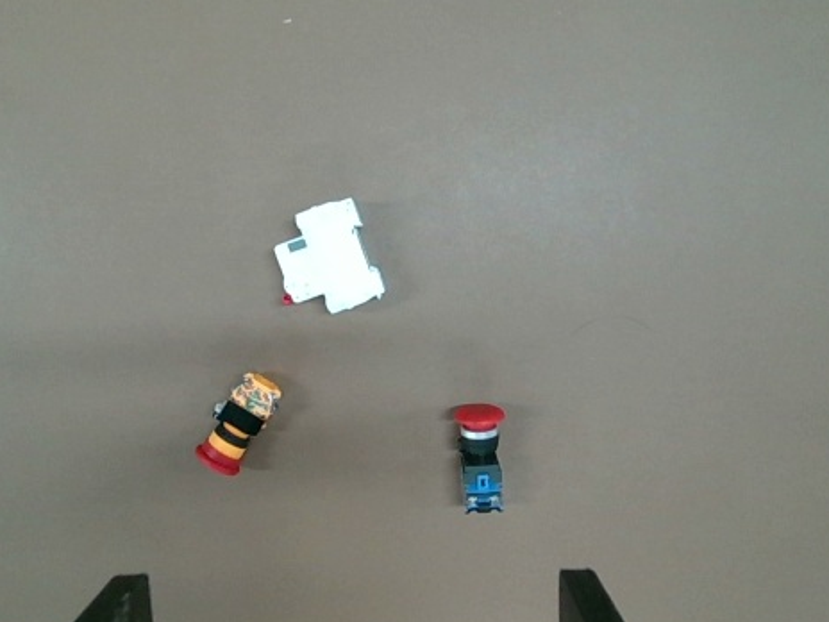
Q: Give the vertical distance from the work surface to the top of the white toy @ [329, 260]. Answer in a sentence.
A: Its top is 3.5 cm up.
